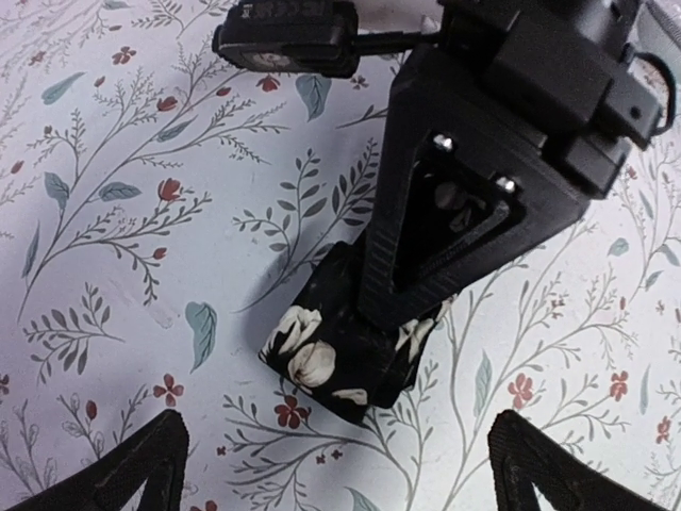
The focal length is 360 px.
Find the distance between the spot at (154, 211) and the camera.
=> I'd estimate 14.9 cm.
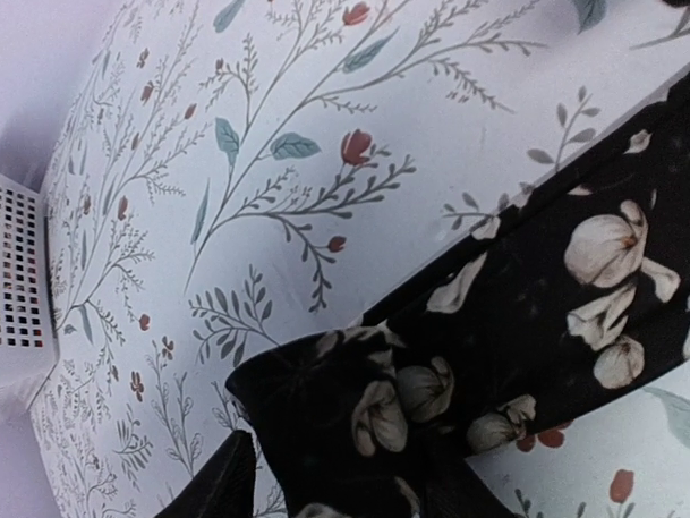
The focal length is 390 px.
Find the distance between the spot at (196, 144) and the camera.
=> I'd estimate 16.5 cm.
